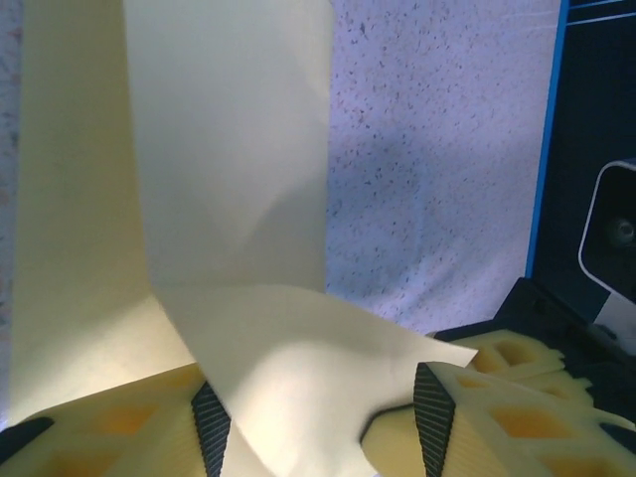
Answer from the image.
I need to center on the sheet seen at (x=228, y=180). Shift left or right? left
From the jaws, how far left or right is the paper seen at (x=298, y=358)? left by 7 mm
Say the depth of the paper seen at (x=298, y=358). around 113 mm
Up or down, and how much, to bring the fingers in line with the sheet seen at (x=228, y=180) in the wrist camera picture? up by 32 mm
How far ahead along the tool axis is the sheet seen at (x=228, y=180) from the TCP? around 53 mm
